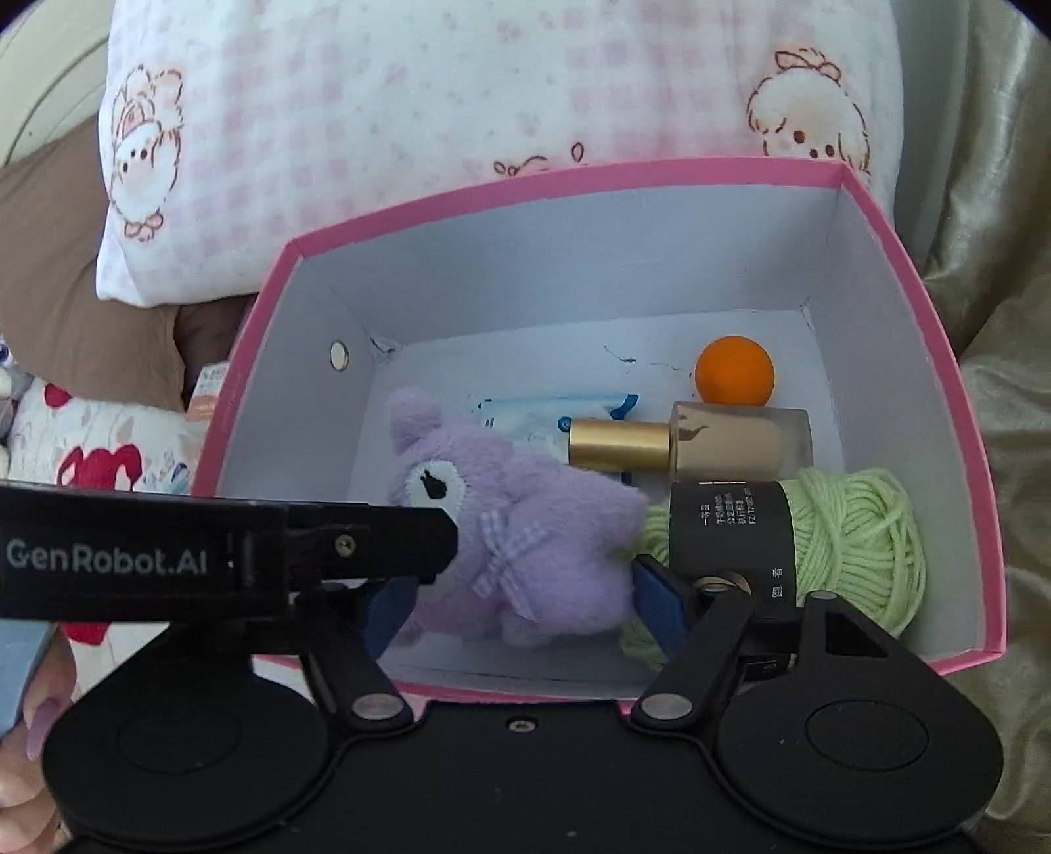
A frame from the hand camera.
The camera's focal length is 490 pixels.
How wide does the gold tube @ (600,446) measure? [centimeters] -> About 2.2 cm across.
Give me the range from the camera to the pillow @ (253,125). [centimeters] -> Roughly 23.9 cm from the viewpoint.
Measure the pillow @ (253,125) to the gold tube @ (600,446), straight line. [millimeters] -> They're about 311 mm apart.
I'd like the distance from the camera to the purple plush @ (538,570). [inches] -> It's about 5.5 in away.
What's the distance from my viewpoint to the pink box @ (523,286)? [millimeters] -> I'd estimate 259 mm.
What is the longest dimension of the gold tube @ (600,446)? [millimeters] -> About 46 mm, I think.
